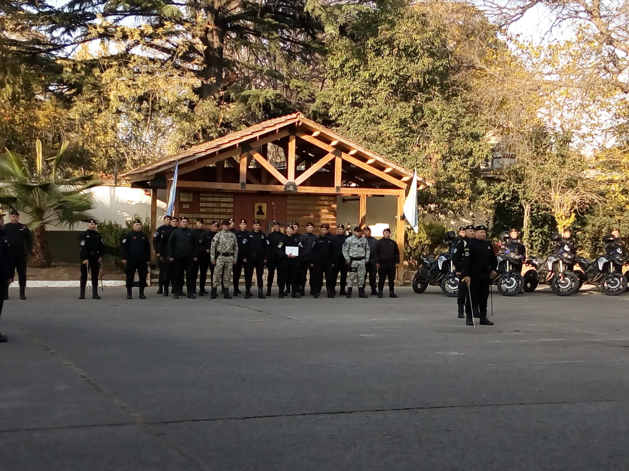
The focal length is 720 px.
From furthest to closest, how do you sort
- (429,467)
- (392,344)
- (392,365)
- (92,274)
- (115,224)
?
(115,224) → (92,274) → (392,344) → (392,365) → (429,467)

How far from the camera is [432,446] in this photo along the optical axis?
17.0 feet

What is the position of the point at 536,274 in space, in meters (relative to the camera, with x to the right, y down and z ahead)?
(5.88, 1.04, 18.95)

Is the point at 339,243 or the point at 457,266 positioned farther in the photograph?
the point at 339,243

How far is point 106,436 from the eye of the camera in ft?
17.1

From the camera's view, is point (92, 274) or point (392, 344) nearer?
point (392, 344)

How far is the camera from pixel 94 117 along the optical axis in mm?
24172

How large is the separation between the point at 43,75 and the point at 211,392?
21.6 meters

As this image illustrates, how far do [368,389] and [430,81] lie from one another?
64.9ft

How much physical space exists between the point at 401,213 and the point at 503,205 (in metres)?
8.47

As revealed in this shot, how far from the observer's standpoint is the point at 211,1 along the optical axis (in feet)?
86.5

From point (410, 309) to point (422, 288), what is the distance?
4.40 meters

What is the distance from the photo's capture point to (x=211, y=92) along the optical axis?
89.3ft

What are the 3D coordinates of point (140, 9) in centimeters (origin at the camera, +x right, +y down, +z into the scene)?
(-614, -798, 2527)

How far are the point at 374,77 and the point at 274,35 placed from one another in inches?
175

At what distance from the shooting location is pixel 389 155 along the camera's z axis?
2480cm

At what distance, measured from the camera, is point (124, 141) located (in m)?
24.9

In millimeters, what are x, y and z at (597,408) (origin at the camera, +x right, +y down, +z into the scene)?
(2519, 1542, 6363)

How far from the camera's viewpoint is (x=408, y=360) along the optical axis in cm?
843

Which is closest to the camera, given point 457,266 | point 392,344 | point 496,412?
point 496,412

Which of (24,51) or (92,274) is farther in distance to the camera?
(24,51)

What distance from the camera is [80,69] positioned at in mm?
24453

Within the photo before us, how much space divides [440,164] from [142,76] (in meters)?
10.5
